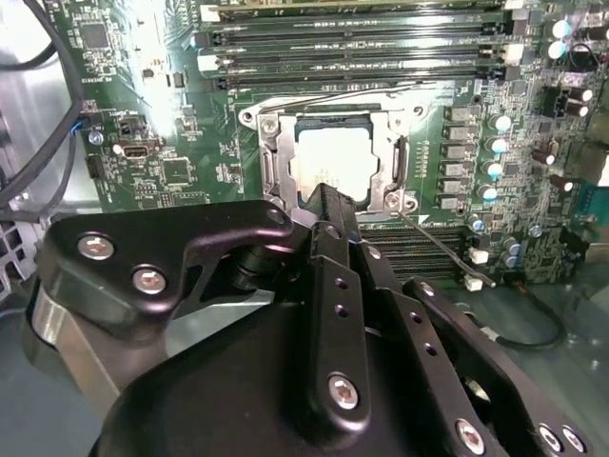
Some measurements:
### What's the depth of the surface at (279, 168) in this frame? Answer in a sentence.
Along the camera's viewing axis, the surface at (279, 168) is 21.8 cm out.

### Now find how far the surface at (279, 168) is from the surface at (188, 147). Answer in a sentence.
Measured in 3D, the distance from the surface at (188, 147) to the surface at (279, 168) is 5.5 cm.

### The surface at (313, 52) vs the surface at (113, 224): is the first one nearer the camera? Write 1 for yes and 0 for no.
0

